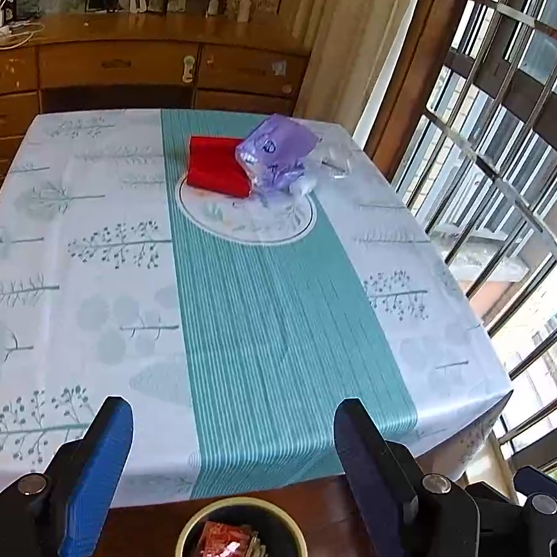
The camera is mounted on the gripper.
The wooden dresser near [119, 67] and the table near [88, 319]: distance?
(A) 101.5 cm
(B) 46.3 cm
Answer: (A)
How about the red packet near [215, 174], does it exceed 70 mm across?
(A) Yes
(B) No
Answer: (A)
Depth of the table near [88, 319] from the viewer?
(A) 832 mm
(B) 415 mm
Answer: (B)
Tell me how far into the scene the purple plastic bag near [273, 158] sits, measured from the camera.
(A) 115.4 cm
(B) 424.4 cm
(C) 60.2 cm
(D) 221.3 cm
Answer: (C)
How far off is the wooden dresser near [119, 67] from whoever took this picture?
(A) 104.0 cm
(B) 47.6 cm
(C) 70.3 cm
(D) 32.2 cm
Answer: (A)
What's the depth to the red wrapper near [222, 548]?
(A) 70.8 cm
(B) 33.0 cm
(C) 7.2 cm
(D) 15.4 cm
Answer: (A)
